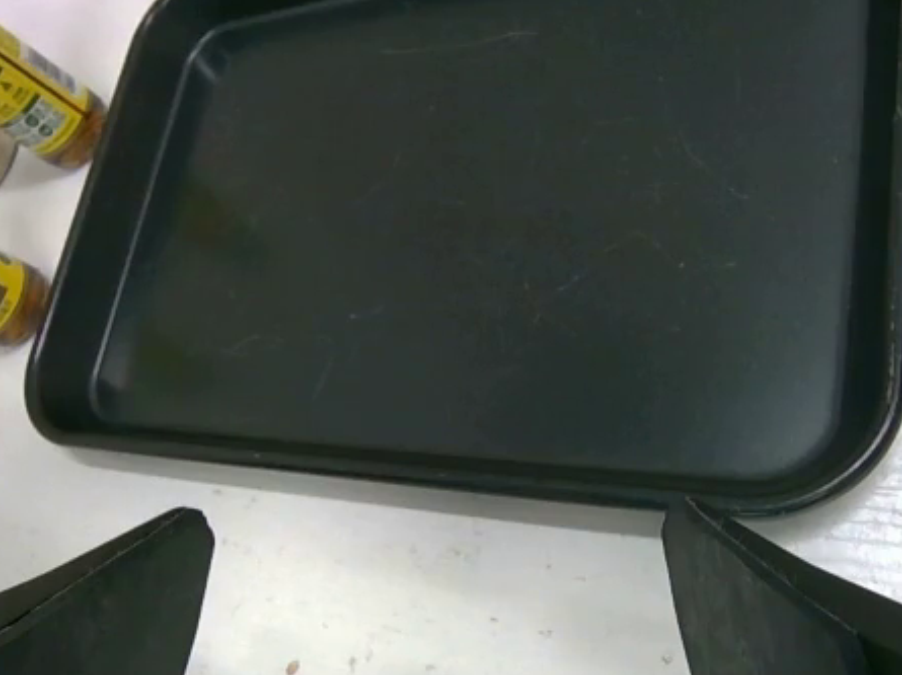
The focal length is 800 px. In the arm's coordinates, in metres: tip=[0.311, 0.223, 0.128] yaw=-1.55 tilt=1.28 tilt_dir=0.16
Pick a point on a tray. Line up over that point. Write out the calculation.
Tray: pixel (532, 209)
Where the gripper would land: (603, 600)
Offset right in the picture ≈ -0.013 m
Offset up in the picture ≈ 0.140 m
Picture right, in the arm's axes = (cos(yaw), sin(yaw)) = (cos(-1.55), sin(-1.55)) = (0.021, -1.000)
Picture up, in the arm's axes = (-sin(yaw), cos(yaw)) = (1.000, 0.021)
Move = offset right · picture right + offset up · picture up = -0.013 · (0.021, -1.000) + 0.140 · (1.000, 0.021) = (0.140, 0.016) m
New position = tip + move = (0.311, 0.223) + (0.140, 0.016) = (0.451, 0.239) m
Distance to move = √(0.140² + 0.016²) = 0.141 m
Already lined up (within 0.02 m)? 0.141 ≥ 0.02, so no
